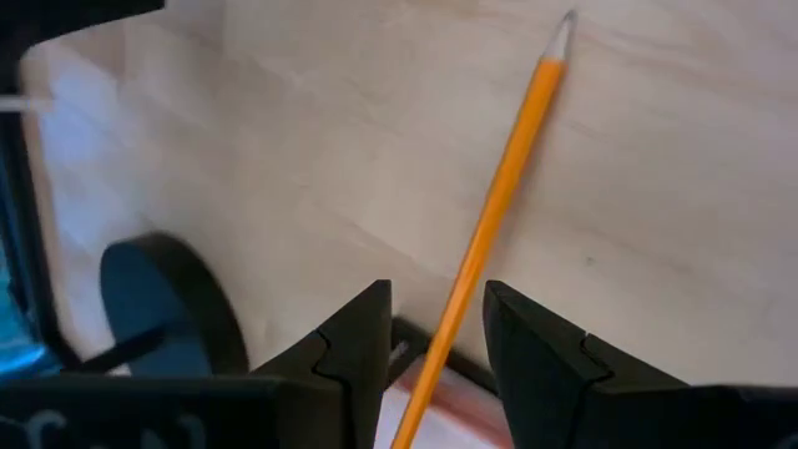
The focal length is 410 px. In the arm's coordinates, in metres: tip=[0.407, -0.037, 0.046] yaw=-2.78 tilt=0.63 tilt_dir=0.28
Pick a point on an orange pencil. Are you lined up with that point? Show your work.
Orange pencil: pixel (493, 225)
Where the gripper would land if it went straight down: (508, 248)
Offset right in the picture ≈ -0.004 m
Offset up in the picture ≈ 0.010 m
Picture right, in the arm's axes = (cos(yaw), sin(yaw)) = (cos(-2.78), sin(-2.78)) = (-0.935, -0.354)
Picture up, in the arm's axes = (-sin(yaw), cos(yaw)) = (0.354, -0.935)
Move = offset right × picture right + offset up × picture up = -0.004 × (-0.935, -0.354) + 0.010 × (0.354, -0.935) = (0.007, -0.008) m
Goal = tip + move = (0.407, -0.037) + (0.007, -0.008) = (0.414, -0.045) m
Length of the move = √(0.007² + (-0.008)²) = 0.011 m
Lined up (within 0.02 m)? 0.011 < 0.02, so yes
